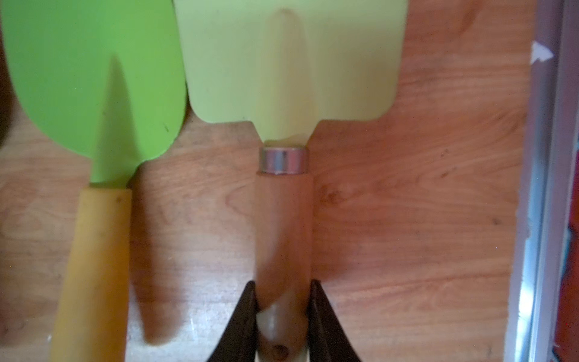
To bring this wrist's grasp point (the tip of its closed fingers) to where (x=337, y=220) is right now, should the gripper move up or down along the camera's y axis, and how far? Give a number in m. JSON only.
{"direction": "up", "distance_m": 0.032}

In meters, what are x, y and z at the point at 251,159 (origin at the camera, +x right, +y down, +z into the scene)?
(-0.014, -0.007, 0.092)

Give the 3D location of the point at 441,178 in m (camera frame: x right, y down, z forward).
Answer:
(0.071, 0.001, 0.091)

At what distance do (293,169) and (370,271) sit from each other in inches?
2.51

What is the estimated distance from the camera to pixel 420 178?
0.09m

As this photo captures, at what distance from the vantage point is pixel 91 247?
0.09 meters

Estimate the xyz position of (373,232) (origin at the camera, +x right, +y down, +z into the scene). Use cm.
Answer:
(4.2, 2.4, 9.5)

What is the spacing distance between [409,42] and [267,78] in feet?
0.20

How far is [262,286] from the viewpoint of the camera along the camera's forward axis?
0.245ft

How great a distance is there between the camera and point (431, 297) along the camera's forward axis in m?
0.10

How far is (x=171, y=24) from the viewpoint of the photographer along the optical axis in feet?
0.27

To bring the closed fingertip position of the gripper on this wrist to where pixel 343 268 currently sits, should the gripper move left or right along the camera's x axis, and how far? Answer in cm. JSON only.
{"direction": "right", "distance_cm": 2.8}

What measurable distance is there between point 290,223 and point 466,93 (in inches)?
3.54

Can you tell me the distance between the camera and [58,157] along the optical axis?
96 mm

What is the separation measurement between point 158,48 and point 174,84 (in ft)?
0.05

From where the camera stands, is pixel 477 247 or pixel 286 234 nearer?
pixel 286 234

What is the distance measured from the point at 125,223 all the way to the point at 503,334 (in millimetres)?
188

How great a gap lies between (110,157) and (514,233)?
0.19 metres

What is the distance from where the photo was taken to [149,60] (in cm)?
8.6

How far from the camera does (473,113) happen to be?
86mm

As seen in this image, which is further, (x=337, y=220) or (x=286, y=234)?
(x=337, y=220)

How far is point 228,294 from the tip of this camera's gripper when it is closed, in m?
0.03

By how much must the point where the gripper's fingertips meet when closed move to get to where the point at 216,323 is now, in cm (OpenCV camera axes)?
(-3.5, 2.0, 0.9)

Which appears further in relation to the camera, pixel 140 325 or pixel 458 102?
pixel 140 325

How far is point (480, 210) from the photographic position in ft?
0.30
